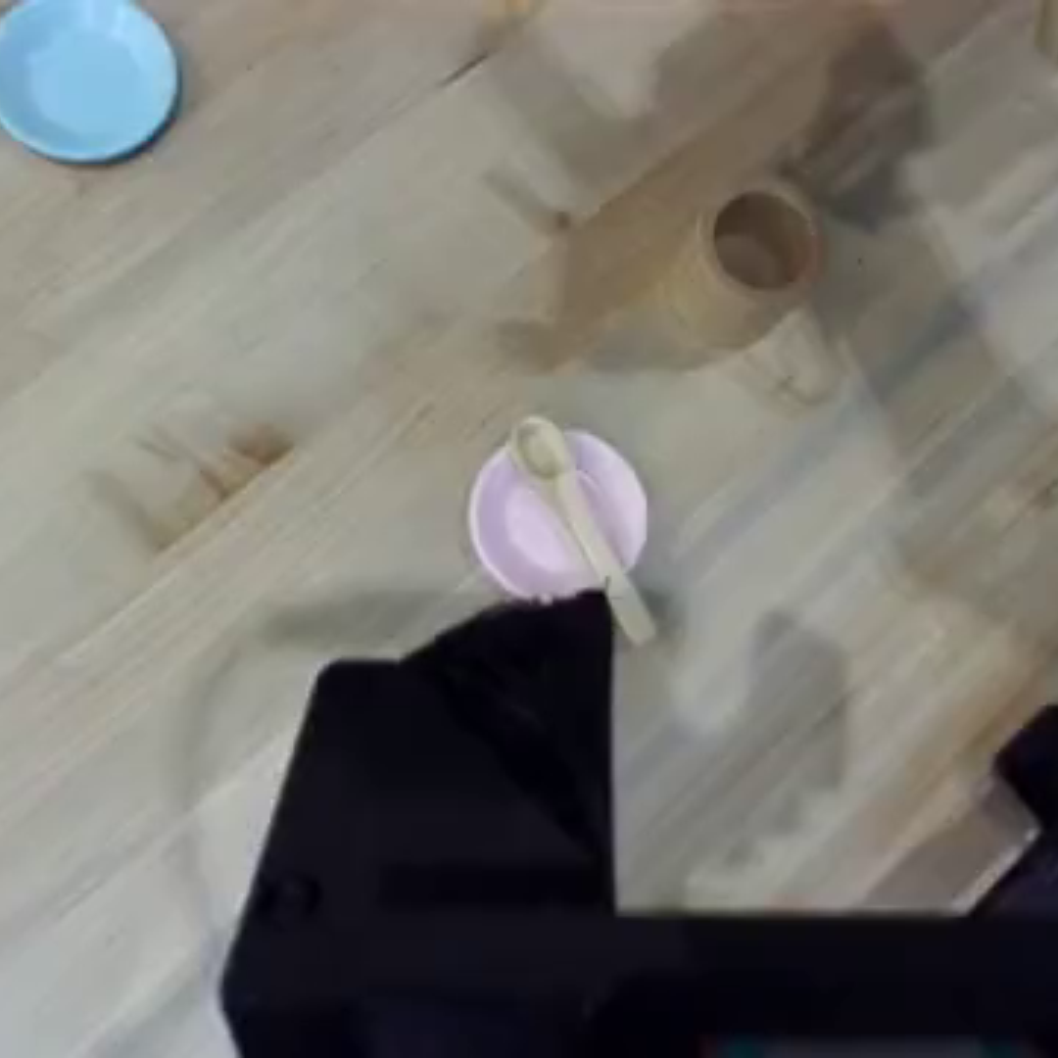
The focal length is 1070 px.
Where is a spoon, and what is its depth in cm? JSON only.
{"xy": [542, 445], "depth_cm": 46.9}
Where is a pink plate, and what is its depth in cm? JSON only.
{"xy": [527, 553], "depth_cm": 47.3}
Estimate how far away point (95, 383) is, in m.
0.46
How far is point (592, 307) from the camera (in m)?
0.50
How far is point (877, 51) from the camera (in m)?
0.54
